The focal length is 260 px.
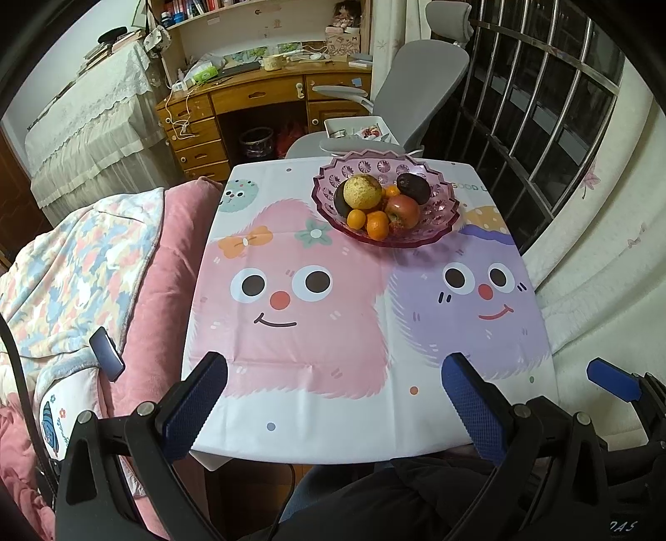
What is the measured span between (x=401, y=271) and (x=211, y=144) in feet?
4.47

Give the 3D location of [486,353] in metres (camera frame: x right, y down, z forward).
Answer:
(0.256, 0.118, 0.355)

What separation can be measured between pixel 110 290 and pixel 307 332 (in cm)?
66.1

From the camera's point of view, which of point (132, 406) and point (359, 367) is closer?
point (359, 367)

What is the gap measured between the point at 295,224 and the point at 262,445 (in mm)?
398

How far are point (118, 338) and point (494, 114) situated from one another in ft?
4.21

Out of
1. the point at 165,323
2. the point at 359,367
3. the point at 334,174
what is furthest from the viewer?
the point at 165,323

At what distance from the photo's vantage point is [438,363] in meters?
0.35

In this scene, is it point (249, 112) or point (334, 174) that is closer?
point (334, 174)

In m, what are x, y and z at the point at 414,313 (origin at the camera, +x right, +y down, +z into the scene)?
(0.134, 0.050, 0.397)

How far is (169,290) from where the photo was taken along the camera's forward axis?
1.940 feet

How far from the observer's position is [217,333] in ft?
1.27

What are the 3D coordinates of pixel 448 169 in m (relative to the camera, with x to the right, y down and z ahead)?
(0.313, -0.301, 0.586)

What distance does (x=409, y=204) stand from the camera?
1.404ft

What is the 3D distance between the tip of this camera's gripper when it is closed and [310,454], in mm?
266

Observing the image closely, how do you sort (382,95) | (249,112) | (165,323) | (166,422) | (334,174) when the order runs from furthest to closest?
1. (249,112)
2. (382,95)
3. (165,323)
4. (334,174)
5. (166,422)

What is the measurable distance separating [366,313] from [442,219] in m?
0.22

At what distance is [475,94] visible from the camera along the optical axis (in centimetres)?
61.0

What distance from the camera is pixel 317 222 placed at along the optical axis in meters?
0.49

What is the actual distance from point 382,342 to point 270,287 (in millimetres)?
203

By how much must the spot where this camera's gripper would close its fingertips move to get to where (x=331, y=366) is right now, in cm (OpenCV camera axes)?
(0.0, 8.7, 23.1)

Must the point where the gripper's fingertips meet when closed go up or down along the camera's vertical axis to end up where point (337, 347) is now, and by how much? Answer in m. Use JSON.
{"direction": "down", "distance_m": 0.063}

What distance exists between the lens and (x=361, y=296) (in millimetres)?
414

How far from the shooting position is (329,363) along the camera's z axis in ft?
1.19

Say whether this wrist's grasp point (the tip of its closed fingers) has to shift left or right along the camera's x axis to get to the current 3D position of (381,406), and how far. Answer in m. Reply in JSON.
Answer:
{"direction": "right", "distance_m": 0.071}

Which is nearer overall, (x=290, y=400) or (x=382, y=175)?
(x=290, y=400)

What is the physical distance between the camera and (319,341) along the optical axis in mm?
380
